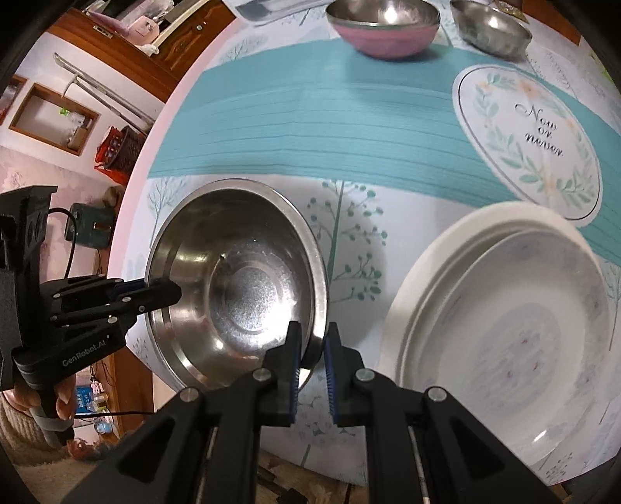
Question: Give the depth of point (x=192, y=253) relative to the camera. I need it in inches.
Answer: 6.9 in from the camera.

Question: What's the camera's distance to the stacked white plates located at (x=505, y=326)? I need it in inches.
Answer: The stacked white plates located at (x=505, y=326) sits about 4.5 in away.

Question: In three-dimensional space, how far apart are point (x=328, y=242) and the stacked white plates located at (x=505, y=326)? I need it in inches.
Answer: Looks like 5.7 in.

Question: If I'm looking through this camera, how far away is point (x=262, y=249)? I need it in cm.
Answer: Point (x=262, y=249) sits about 17.1 cm away.

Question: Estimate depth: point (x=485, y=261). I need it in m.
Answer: Maybe 0.108 m.

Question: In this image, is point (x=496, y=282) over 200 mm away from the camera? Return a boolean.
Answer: False

